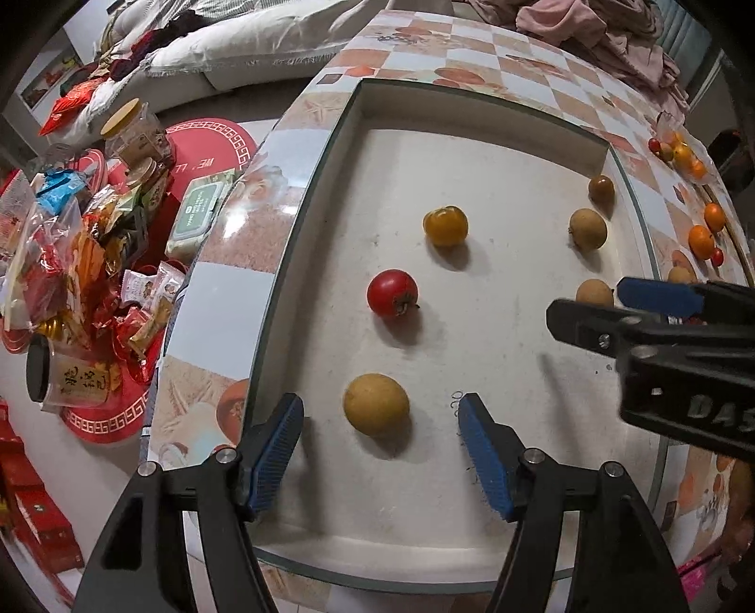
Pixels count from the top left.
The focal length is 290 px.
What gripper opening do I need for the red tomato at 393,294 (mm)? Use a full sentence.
The estimated width of the red tomato at 393,294 is 23 mm.
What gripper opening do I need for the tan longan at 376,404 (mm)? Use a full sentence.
The estimated width of the tan longan at 376,404 is 26 mm.
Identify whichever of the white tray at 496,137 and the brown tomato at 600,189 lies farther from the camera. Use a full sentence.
Of the white tray at 496,137 and the brown tomato at 600,189, the one sitting further away is the white tray.
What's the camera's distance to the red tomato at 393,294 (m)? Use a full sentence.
The red tomato at 393,294 appears at a camera distance of 0.122 m.
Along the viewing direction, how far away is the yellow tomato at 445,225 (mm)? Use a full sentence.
Measured from the camera, the yellow tomato at 445,225 is 134 mm away.
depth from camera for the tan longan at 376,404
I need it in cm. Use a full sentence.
The range from the camera to the tan longan at 376,404 is 10.6 cm.
